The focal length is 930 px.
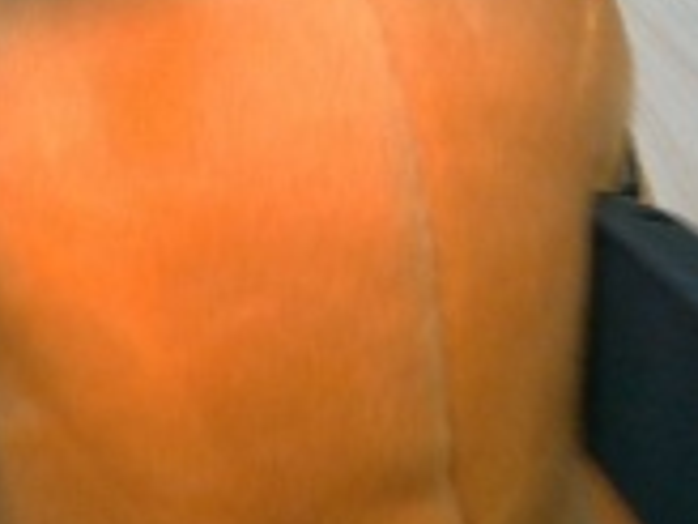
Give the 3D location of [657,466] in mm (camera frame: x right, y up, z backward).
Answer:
(25, -16, -84)

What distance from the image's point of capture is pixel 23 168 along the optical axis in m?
0.08

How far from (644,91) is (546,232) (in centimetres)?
19.3

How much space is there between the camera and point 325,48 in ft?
0.25

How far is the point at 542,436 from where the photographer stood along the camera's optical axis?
0.09 m

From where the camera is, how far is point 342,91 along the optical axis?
7.7 cm

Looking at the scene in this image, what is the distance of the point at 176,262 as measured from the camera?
0.07 metres

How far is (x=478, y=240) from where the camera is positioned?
0.269 ft

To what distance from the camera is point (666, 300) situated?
0.08m

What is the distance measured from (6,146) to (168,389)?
0.082ft

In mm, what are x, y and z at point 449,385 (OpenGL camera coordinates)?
(8, -10, -82)

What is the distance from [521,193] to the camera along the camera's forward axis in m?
0.09

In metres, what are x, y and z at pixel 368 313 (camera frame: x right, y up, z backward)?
(0.001, -0.004, -0.078)

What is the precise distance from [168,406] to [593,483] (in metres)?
0.04

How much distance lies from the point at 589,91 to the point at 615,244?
1.4 centimetres

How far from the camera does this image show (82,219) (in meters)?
0.07

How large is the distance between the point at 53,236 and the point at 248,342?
0.02 meters
